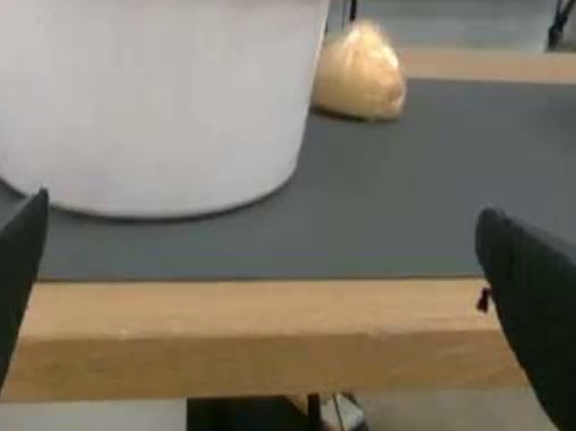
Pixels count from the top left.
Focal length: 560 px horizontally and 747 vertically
Can you estimate how far the spot at pixel (204, 145) is from the bowl at (137, 80)? Tell me briefly. -> Approximately 0.046 m.
How much is the distance from the spot at pixel (294, 242) to the spot at pixel (454, 324)? Tell me briefly. -> Close to 0.086 m.
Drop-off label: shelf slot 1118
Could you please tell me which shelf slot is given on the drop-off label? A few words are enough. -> Shelf slot 1118
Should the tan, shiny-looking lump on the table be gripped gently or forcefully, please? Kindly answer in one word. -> Gently
Relative to the camera, is the spot at pixel (312, 169) farther off than the spot at pixel (266, 54)? Return a boolean. -> True
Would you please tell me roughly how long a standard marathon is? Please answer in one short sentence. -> A standard marathon is about 42.2 kilometres long.
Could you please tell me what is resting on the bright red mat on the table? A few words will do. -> The mat is dark grey, not red.
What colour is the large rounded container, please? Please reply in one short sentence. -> The large container is white.
